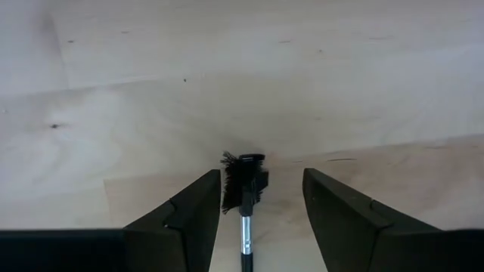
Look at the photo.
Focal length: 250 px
How far should the hand move laterally to line up with the brush at pixel [243, 198] (centimetres)? Answer in a sentence. -> I'd say 1 cm left.
Vertically, in the gripper's view, how far is the brush at pixel [243, 198] from the jaws' center line (centimetres)? Tell me briefly. -> Looks like 1 cm down.
